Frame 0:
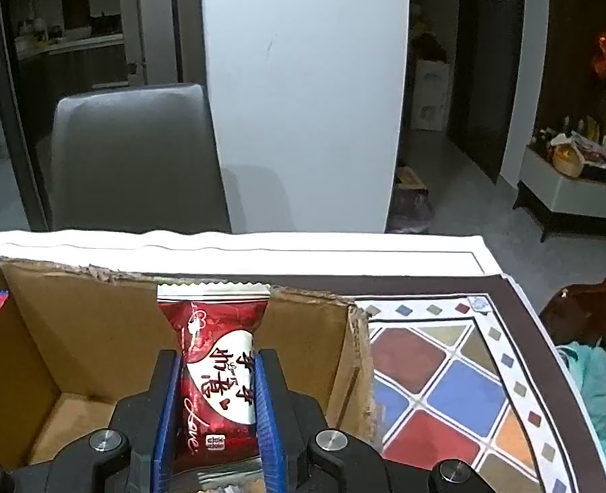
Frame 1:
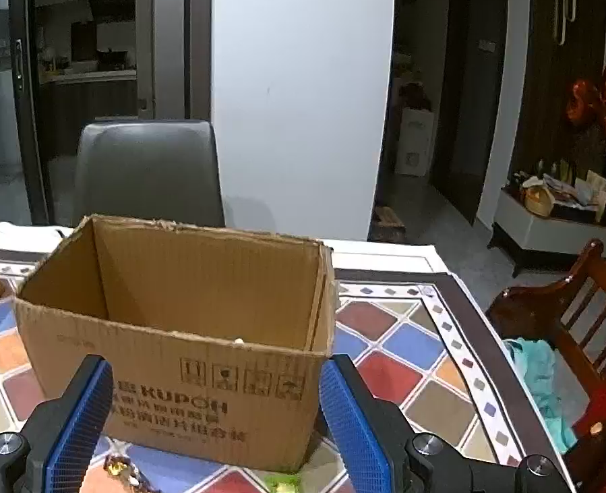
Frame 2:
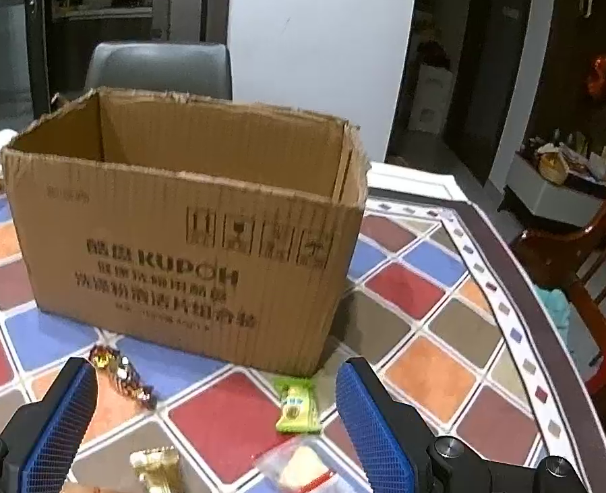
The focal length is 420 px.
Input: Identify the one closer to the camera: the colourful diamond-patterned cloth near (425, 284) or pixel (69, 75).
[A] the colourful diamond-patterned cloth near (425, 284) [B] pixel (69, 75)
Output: A
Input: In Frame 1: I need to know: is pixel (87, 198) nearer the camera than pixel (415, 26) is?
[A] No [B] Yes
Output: B
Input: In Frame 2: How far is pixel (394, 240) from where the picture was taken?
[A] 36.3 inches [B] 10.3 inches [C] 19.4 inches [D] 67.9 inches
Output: C
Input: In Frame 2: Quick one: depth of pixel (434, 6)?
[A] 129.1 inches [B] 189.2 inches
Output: A
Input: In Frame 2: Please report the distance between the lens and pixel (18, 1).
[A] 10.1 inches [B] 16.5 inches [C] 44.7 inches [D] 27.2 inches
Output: C
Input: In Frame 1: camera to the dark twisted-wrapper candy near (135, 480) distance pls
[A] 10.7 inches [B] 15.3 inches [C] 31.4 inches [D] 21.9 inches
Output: A
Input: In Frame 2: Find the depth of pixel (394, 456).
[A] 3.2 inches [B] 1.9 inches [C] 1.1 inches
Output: A
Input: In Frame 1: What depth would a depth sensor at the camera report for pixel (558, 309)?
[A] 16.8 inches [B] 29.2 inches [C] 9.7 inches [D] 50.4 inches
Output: B
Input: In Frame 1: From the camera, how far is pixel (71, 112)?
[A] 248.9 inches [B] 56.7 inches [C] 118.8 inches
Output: C
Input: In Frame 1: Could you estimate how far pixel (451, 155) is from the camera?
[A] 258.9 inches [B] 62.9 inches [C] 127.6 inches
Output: C
